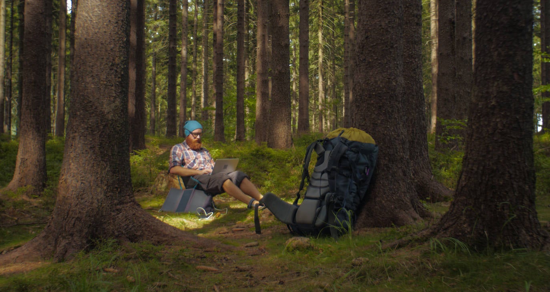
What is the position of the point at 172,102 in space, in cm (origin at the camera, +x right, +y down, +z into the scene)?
(-504, -216, 1736)

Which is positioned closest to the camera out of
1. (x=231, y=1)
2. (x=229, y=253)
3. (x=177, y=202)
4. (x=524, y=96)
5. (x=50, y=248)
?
(x=524, y=96)

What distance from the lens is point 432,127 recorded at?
1911 centimetres

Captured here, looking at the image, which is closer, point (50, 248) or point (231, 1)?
point (50, 248)

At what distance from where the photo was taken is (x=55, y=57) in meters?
32.7

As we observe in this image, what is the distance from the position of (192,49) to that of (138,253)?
2969 centimetres

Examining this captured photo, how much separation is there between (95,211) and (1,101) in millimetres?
17155

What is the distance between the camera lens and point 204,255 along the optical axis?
12.9 feet

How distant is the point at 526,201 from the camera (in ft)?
8.95

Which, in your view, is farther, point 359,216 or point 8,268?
point 359,216

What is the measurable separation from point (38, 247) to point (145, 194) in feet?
19.8

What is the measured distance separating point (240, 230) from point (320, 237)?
1.81 metres

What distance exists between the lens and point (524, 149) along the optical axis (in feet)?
9.02

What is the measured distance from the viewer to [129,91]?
490 inches

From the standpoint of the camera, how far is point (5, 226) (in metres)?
5.69

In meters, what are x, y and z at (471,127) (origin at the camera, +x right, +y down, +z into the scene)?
(1.68, -0.16, 3.01)

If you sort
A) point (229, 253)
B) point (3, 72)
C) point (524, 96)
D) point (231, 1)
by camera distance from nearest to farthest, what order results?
point (524, 96), point (229, 253), point (3, 72), point (231, 1)

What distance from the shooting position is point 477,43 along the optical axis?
294cm

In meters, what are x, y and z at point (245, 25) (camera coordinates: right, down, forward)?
(-2.12, -8.71, 25.33)

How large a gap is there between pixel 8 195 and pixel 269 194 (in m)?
6.08

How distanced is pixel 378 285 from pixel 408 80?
14.9 ft

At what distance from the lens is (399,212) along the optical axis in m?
4.61

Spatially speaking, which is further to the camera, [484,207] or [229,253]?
[229,253]
